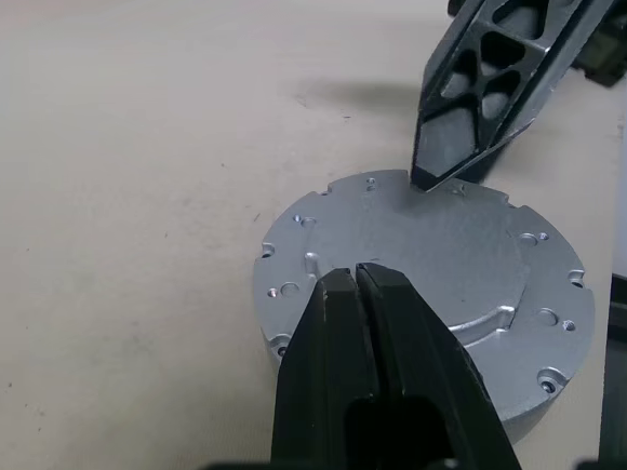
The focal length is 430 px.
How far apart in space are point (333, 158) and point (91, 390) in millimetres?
139

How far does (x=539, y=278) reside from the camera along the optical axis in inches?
4.44

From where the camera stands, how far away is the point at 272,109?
242mm

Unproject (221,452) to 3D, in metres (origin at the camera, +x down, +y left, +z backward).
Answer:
(0.058, 0.024, -0.112)

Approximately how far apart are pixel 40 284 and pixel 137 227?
1.60 inches

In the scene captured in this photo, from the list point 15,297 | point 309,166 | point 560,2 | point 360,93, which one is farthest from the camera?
point 360,93

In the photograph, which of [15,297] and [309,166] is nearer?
[15,297]

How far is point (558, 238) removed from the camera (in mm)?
121

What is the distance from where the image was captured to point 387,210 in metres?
0.129

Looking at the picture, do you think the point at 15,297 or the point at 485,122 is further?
the point at 15,297

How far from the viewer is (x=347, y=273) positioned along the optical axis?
0.346ft

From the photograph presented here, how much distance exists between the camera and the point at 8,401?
0.396ft

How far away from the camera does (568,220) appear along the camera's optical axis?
17.4 centimetres

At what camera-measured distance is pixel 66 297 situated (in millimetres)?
148

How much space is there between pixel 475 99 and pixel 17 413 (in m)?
0.156

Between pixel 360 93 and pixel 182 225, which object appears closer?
pixel 182 225

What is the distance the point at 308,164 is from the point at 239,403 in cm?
11.7

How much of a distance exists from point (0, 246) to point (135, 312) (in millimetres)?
71

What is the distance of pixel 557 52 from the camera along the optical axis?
0.108 meters

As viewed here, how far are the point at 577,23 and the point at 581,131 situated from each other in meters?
0.135

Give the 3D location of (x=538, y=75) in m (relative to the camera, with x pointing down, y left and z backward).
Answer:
(-0.042, -0.059, -0.112)

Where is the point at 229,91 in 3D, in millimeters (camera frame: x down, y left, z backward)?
(-88, 51, -259)

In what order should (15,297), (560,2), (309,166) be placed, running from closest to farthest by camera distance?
(560,2), (15,297), (309,166)
